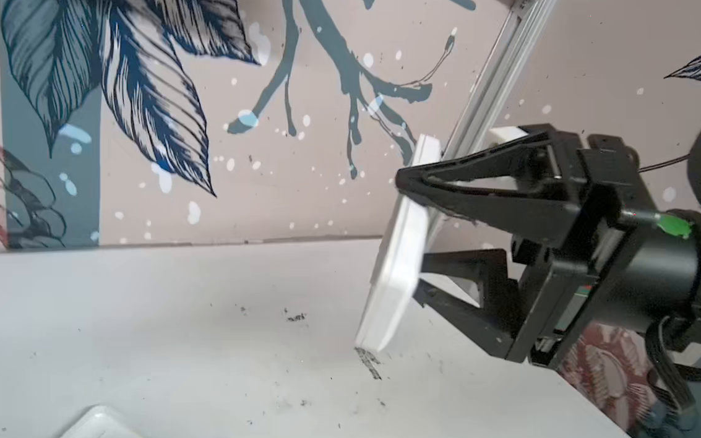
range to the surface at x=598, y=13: 64.5 cm.
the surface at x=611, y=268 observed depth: 19.0 cm.
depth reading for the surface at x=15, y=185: 39.2 cm.
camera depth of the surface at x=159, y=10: 41.7 cm.
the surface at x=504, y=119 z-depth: 74.2 cm.
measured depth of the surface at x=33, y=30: 35.8 cm.
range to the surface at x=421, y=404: 42.7 cm.
